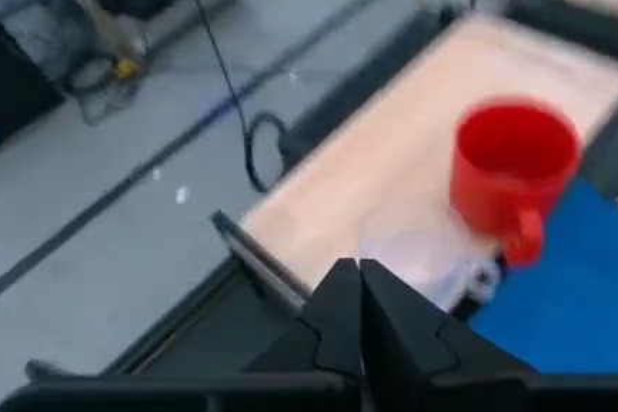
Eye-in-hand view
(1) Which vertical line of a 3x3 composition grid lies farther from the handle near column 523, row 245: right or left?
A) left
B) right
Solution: A
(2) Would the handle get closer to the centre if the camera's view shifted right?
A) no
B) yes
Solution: B
